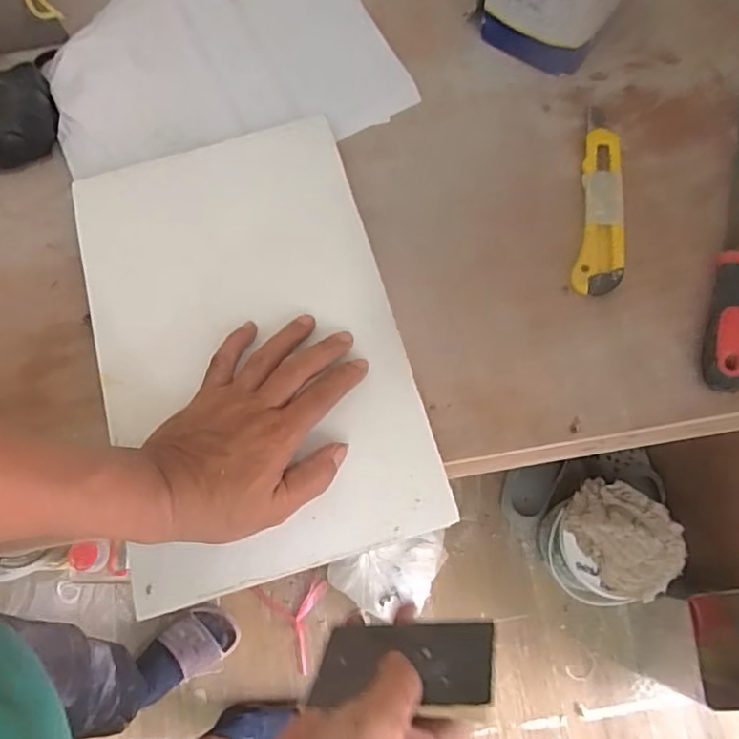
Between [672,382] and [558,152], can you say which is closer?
[672,382]

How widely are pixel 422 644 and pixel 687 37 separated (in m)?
0.545

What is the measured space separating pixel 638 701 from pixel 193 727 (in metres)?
0.779

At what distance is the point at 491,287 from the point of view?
445 mm

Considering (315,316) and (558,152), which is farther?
(558,152)

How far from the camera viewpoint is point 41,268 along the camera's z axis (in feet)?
1.544

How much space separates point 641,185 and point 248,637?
998mm

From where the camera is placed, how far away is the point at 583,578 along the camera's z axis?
92.0 centimetres

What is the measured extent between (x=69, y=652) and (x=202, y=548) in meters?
0.443

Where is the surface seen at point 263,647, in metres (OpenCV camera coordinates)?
(-0.196, 0.512, 1.081)

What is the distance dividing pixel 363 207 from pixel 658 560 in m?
0.751

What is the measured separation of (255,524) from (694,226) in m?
0.397

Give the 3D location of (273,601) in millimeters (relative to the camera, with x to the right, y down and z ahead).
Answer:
(-182, 438, 1113)

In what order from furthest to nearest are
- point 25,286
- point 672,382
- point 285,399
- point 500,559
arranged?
point 500,559, point 25,286, point 672,382, point 285,399

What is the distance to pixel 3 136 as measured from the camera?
1.506 ft

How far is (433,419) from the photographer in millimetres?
424

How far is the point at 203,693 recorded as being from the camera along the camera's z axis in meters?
1.059

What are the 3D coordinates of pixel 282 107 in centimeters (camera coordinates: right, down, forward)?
(-7.3, -21.9, 49.2)

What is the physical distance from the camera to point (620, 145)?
1.581ft

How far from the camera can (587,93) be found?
0.503 m

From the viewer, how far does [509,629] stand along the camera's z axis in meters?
1.083

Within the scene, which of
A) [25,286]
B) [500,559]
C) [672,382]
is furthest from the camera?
[500,559]

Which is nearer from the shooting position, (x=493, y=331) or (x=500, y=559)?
(x=493, y=331)
